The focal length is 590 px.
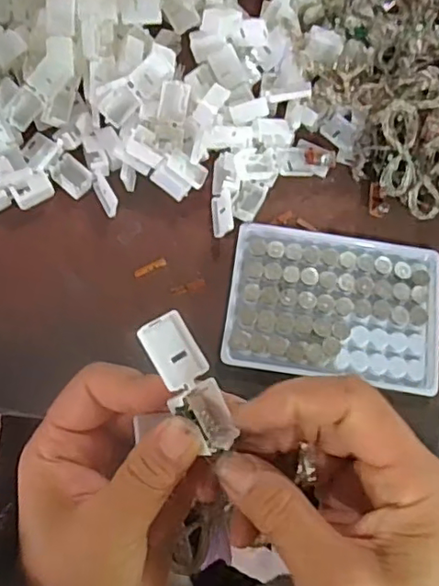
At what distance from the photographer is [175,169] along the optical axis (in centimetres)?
37.8

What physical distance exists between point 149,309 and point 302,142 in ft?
0.523

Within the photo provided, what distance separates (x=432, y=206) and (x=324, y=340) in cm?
11.8

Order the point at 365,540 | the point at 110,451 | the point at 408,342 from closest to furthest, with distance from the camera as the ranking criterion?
1. the point at 365,540
2. the point at 110,451
3. the point at 408,342

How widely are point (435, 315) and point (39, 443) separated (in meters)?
0.248

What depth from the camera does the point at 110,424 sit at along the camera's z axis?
0.815 ft

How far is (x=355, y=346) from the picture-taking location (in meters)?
0.362

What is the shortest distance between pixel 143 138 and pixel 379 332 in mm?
196

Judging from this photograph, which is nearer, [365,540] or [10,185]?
[365,540]

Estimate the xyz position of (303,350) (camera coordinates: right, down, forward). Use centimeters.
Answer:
(5.1, 3.5, 35.5)

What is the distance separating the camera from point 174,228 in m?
0.387

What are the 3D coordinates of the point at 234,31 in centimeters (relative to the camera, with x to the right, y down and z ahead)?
(1.0, -17.8, 39.9)

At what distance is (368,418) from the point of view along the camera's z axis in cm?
20.6

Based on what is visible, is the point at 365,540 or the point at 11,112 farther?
the point at 11,112

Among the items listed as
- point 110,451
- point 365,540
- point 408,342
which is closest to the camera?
point 365,540

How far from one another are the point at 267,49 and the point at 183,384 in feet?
0.917

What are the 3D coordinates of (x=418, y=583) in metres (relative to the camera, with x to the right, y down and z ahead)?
(0.066, 0.096, 0.196)

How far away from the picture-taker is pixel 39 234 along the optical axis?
38.1 centimetres

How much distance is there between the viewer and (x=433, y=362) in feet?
1.173

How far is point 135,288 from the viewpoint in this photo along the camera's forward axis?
14.65 inches

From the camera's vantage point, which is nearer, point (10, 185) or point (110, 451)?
point (110, 451)

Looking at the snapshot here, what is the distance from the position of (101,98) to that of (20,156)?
0.067 m

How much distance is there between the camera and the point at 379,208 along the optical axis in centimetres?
38.5
